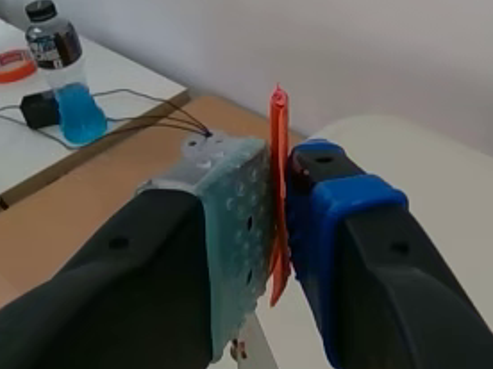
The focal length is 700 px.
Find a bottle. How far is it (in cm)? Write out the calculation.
Location: (54, 41)
Edges: (37, 0), (92, 141)
Span in pixels = √((92 − 37)² + (141 − 0)²) = 151 px
Real span ≈ 22.9 cm
Depth = focal length × real span ÷ span in pixels = 700 × 22.9 ÷ 151 = 106.2 cm
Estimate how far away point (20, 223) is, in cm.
96.1
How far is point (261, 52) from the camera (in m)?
1.026
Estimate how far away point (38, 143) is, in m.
1.083
